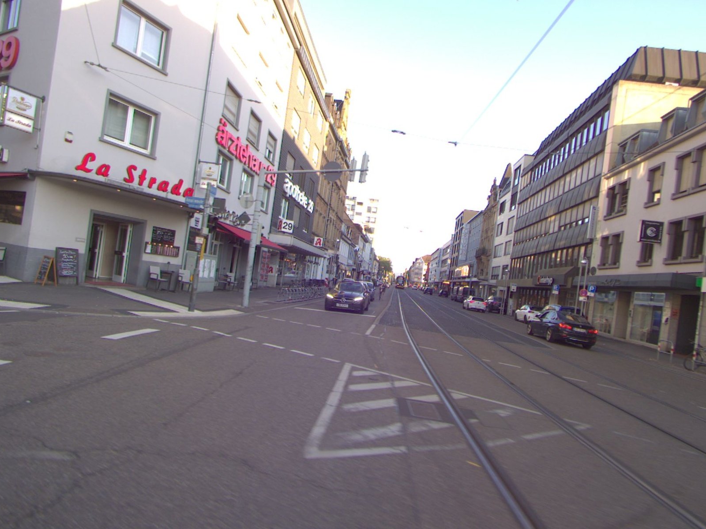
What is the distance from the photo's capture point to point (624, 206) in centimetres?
2840

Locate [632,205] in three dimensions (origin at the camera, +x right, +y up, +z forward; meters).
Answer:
(17.89, 3.66, 27.64)

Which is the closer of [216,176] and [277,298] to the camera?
[216,176]

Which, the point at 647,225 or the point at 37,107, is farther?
the point at 647,225

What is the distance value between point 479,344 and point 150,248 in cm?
1241

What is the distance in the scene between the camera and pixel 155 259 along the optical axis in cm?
1691

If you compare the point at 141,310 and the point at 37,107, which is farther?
the point at 37,107

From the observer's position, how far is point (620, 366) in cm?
1259

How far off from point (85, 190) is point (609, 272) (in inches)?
1193

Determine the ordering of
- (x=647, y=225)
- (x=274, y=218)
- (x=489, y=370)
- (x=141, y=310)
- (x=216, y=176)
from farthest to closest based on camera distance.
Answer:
(x=274, y=218) > (x=647, y=225) > (x=216, y=176) > (x=141, y=310) > (x=489, y=370)

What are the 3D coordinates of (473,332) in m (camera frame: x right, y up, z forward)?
(4.72, -2.55, 16.88)

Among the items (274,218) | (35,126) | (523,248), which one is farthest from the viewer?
(523,248)

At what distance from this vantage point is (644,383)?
988cm

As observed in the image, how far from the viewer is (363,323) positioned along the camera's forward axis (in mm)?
14725

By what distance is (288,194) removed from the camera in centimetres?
3209

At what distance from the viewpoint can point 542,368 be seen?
987cm

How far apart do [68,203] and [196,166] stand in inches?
209

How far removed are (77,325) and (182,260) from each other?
1052 cm

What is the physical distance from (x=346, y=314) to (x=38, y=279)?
34.1 feet

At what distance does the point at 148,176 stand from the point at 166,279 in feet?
12.4

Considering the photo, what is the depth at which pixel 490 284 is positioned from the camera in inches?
2607

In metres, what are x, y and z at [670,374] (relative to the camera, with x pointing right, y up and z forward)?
(9.63, -3.21, 12.91)

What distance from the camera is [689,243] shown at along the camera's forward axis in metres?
21.5
